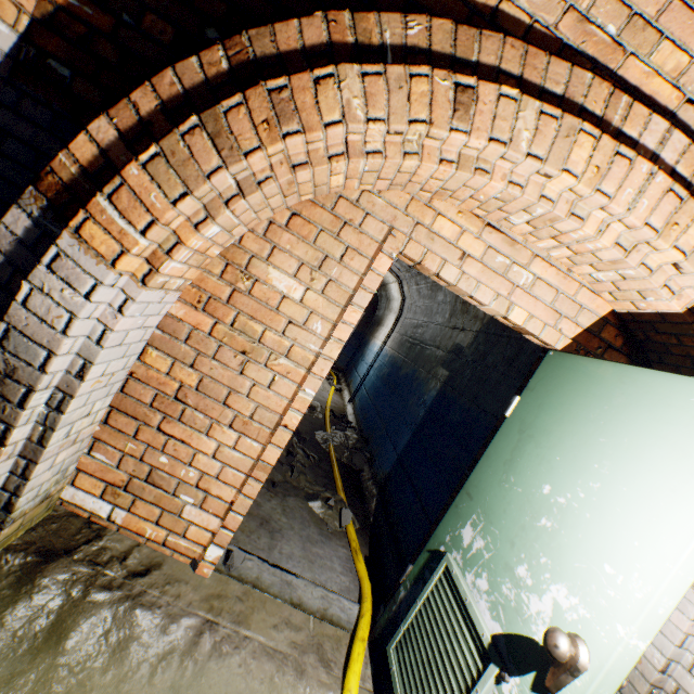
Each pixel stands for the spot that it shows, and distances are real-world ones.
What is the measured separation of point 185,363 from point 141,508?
85cm

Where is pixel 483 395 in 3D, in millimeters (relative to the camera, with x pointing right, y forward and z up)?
(1190, 3033, -422)

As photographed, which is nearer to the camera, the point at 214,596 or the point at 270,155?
the point at 270,155

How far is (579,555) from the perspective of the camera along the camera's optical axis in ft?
4.13

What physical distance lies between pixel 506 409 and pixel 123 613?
2.19m

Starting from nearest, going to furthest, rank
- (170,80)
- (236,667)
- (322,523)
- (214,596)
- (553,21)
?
(170,80) → (553,21) → (236,667) → (214,596) → (322,523)

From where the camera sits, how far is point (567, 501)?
4.63 ft

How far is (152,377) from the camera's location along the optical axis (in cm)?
183

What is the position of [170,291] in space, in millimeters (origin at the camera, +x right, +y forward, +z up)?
(-816, 1607, 259)

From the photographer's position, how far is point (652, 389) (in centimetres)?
133

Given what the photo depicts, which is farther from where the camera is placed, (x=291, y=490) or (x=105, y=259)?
(x=291, y=490)

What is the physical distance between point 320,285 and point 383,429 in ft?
11.3

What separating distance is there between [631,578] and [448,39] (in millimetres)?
1970

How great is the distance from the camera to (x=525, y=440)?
71.1 inches

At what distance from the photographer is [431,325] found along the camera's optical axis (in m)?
5.30

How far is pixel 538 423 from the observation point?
179 centimetres

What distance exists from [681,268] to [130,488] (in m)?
2.86

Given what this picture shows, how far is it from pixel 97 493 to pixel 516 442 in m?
2.29

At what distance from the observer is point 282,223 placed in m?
1.79

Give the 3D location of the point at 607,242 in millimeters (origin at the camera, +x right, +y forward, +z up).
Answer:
(1127, 1499, 452)

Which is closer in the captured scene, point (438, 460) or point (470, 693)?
point (470, 693)

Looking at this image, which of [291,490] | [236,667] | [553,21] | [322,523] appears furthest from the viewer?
[291,490]

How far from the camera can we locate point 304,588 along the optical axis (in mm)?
2252
